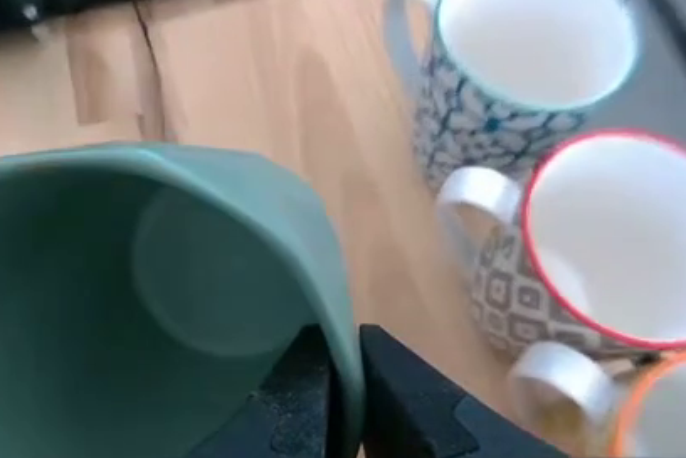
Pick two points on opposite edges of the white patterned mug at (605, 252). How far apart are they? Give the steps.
Actual size ≈ 8.2 cm
Edges: (575, 138), (632, 354)
Size in the image = √((632 - 575)² + (354 - 138)²) = 223 px
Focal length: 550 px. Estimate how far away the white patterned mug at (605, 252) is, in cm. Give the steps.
Distance from the camera = focal length · actual size / size in the image = 550 · 8.2 / 223 = 20.2 cm
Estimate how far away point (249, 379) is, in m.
0.16
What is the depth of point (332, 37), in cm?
35.1
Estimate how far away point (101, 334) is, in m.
0.15
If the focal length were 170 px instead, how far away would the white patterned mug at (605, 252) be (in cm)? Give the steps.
Distance from the camera = focal length · actual size / size in the image = 170 · 8.2 / 223 = 6.3 cm
